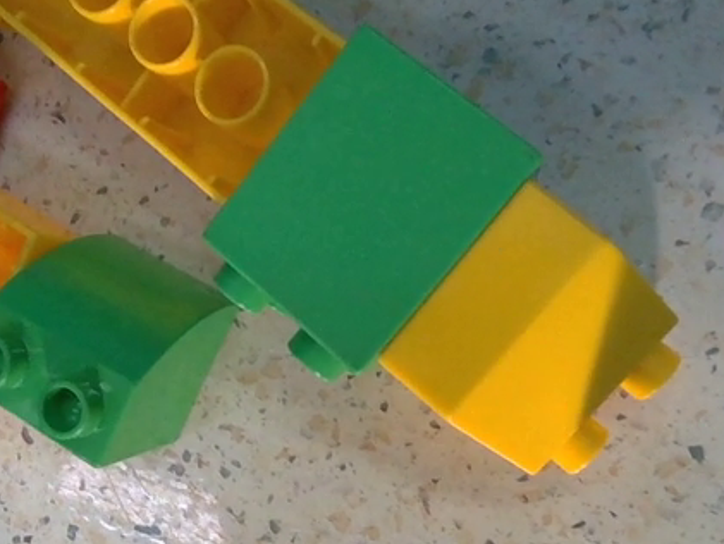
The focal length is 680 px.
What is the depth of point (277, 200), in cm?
9.6
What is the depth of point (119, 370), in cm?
10.7
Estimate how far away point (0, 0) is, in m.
0.12
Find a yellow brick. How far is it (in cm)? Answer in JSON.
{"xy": [544, 321], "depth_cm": 8.8}
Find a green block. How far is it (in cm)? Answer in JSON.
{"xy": [384, 176], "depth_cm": 9.2}
